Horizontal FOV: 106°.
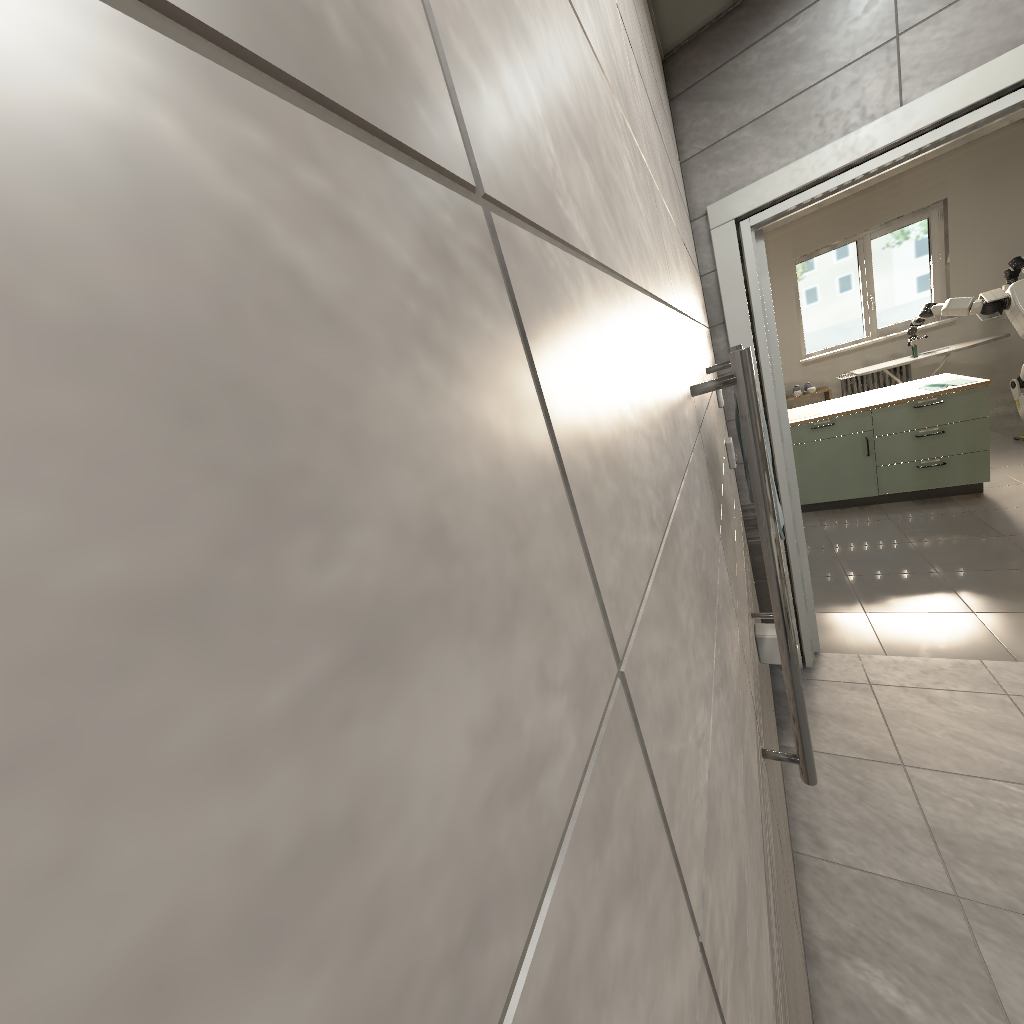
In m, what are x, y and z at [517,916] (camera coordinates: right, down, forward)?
(0.001, 0.102, 0.096)

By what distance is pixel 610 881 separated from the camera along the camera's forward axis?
0.142 meters

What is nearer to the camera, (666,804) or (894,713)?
(666,804)

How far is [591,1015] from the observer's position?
11.8 cm

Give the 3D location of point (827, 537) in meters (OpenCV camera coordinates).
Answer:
(2.425, 0.196, 2.933)

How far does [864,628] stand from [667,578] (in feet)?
8.291

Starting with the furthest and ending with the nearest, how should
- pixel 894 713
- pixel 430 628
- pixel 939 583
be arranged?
pixel 939 583 → pixel 894 713 → pixel 430 628

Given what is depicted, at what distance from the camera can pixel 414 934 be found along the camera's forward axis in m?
0.072

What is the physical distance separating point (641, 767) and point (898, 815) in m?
1.856

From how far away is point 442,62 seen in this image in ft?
0.411

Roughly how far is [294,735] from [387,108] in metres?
0.143

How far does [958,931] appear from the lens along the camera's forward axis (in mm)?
1010

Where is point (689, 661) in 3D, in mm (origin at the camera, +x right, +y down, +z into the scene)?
(147, 124, 316)

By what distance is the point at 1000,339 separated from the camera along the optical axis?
12.674ft

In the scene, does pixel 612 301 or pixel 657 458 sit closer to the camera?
pixel 612 301

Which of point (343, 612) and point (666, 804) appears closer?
point (343, 612)

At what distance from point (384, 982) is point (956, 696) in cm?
246.4

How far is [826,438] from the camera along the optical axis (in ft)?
10.157

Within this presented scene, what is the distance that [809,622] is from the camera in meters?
1.860

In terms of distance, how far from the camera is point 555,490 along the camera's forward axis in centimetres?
14.9

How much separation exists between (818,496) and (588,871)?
4.079 meters

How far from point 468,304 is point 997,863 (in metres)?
2.031

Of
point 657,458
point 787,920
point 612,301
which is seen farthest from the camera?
point 787,920
